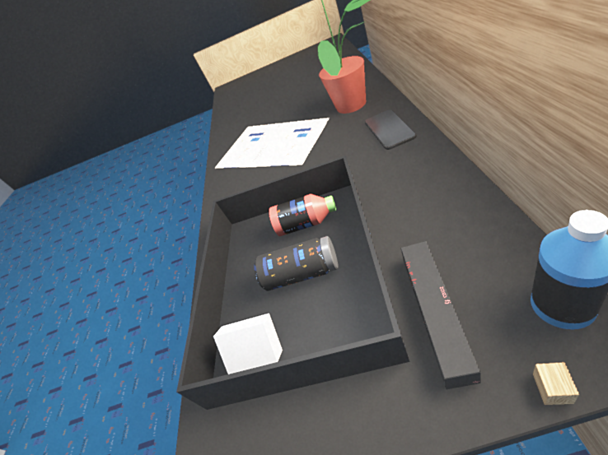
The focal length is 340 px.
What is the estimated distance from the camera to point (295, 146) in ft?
3.06

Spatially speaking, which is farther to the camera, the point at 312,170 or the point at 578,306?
the point at 312,170

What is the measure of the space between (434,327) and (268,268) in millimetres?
270

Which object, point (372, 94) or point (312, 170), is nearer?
point (312, 170)

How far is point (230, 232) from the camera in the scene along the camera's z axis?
762 mm

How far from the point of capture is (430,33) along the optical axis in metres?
0.88

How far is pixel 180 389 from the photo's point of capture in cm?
45.3

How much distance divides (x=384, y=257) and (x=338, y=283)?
3.57 inches

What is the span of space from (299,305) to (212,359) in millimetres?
159

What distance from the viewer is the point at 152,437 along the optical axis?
1364 millimetres

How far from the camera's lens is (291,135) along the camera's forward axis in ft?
3.23

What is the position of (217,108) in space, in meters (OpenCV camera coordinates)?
(-0.342, -0.470, 1.346)

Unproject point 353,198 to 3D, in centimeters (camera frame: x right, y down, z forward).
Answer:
(10.1, -6.0, 70.0)

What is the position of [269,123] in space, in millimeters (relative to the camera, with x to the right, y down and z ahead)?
(-109, -335, 1090)

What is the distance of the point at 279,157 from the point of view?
36.25 inches

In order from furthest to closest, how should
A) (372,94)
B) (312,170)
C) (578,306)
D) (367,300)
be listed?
(372,94)
(312,170)
(367,300)
(578,306)

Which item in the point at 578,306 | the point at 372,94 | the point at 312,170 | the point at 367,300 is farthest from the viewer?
the point at 372,94

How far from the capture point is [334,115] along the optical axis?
0.98 metres

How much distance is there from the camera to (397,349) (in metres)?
0.42

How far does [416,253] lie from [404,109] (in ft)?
1.64

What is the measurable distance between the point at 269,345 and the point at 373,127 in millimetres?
597

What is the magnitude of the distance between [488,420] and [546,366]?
88 millimetres
